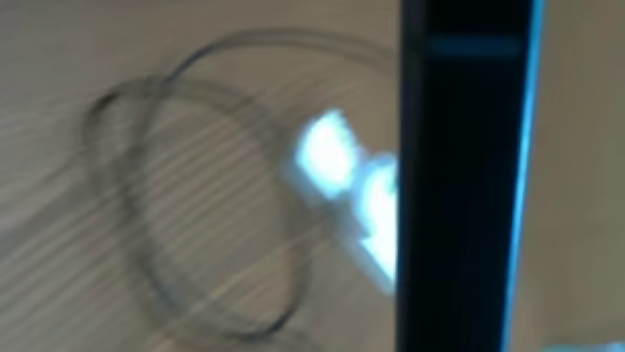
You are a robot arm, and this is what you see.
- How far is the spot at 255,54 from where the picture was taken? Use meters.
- About 0.576 m.
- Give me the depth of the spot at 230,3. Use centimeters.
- About 56.1 cm.
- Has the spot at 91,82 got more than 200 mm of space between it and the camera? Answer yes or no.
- Yes.
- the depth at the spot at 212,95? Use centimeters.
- About 52.1 cm.
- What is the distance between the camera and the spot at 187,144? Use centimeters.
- About 49.2 cm.
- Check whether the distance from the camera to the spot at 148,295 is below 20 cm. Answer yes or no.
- No.
